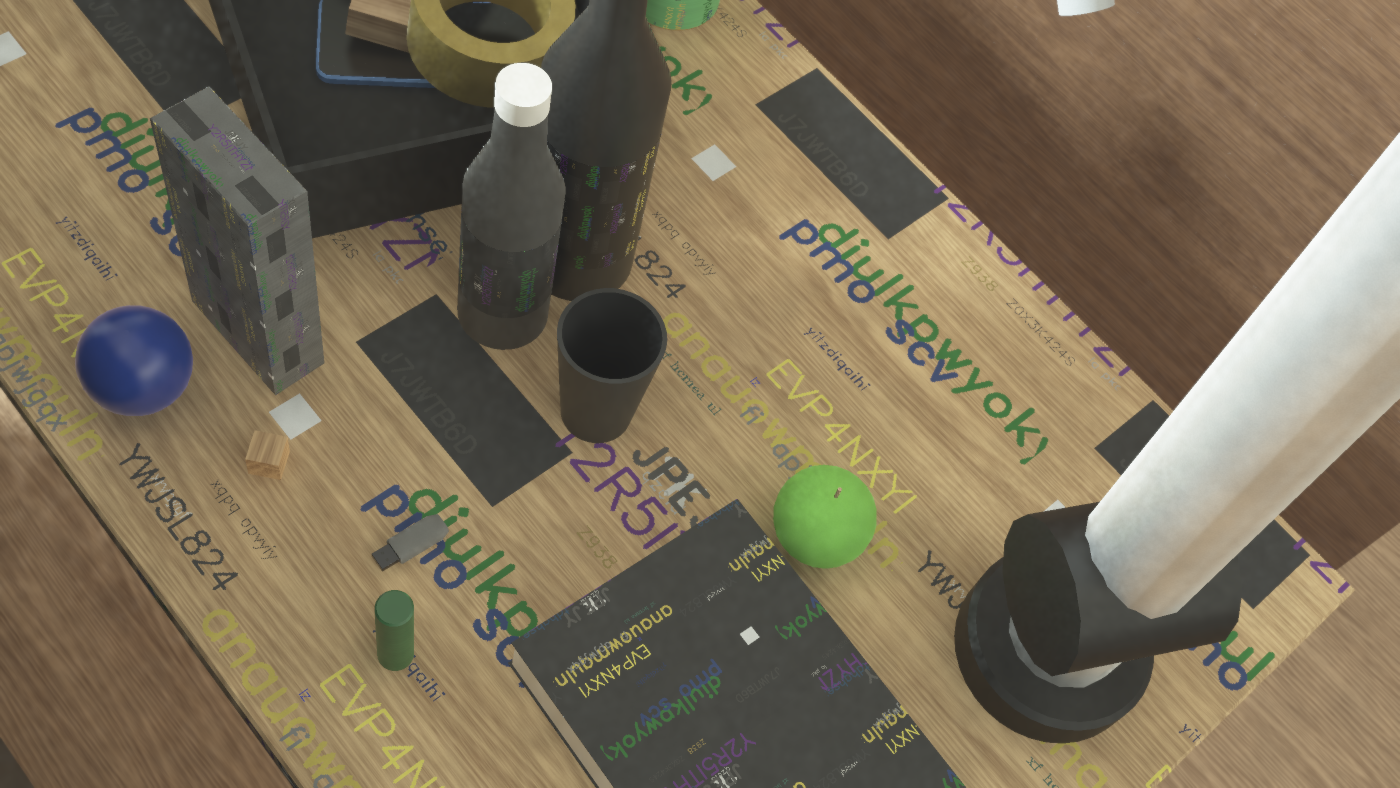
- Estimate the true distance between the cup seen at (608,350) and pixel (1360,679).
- 1424 mm.
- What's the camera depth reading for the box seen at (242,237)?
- 841 mm.
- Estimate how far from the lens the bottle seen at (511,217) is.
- 900 mm.
